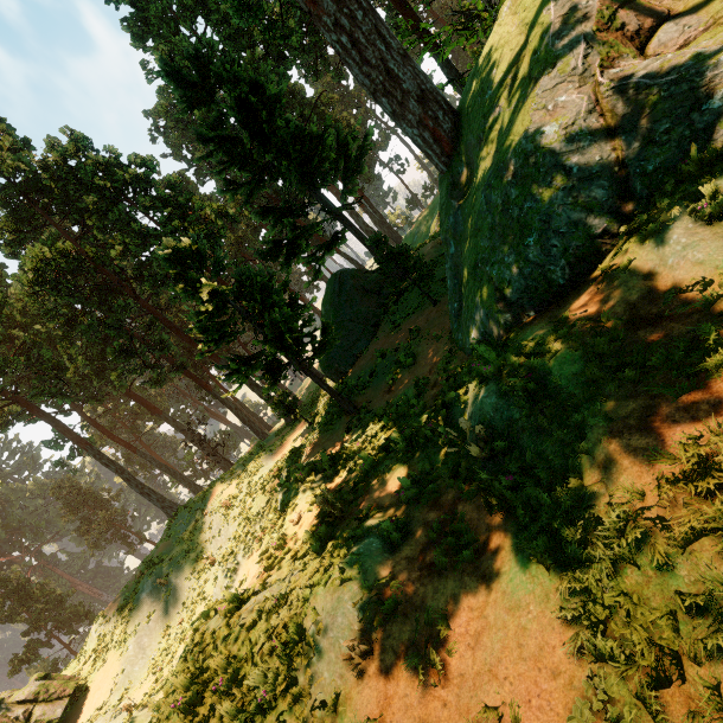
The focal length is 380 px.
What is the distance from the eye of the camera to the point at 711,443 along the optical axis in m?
3.06

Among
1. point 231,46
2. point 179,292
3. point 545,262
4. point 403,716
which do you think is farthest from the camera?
point 231,46

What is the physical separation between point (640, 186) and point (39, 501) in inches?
3792

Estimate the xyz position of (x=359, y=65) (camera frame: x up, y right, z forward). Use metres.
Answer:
(8.95, -0.05, 11.50)

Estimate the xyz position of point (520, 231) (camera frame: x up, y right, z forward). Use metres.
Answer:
(2.49, 3.07, 7.28)

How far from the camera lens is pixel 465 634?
174 inches

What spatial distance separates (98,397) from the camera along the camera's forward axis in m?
38.8

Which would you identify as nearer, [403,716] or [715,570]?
[715,570]

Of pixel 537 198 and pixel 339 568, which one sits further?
pixel 537 198

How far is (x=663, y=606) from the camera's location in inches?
118

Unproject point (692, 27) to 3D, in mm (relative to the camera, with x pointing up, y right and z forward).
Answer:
(5349, 5318, 6071)

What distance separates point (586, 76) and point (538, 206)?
2.29 meters

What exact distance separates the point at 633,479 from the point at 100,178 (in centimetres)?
3071

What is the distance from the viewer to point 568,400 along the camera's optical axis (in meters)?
5.03

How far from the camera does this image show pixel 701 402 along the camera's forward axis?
11.7 feet

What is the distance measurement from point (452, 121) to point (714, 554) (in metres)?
12.6

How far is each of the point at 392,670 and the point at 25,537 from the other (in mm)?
89032

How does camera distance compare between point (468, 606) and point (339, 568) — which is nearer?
point (468, 606)

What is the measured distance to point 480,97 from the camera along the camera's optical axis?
10002mm

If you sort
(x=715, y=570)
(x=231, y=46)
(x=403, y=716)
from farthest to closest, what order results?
(x=231, y=46) > (x=403, y=716) > (x=715, y=570)

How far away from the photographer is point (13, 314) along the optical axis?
34.8 meters

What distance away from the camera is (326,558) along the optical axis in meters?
6.93

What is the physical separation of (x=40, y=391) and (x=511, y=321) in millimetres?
27896
